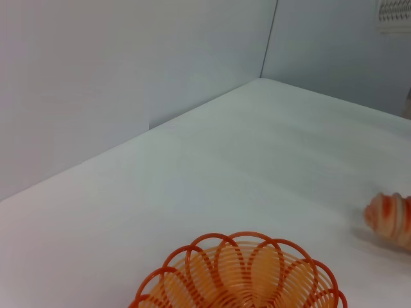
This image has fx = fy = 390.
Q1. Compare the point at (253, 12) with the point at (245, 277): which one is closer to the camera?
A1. the point at (245, 277)

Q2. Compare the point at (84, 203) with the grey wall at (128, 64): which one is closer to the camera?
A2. the point at (84, 203)

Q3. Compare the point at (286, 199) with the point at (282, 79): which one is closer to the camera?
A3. the point at (286, 199)

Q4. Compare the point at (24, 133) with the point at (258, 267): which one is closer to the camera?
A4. the point at (258, 267)

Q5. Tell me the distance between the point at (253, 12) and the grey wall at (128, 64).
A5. 320 mm

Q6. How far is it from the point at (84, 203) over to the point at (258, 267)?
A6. 192 mm

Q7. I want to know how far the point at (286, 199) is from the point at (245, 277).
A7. 156 mm

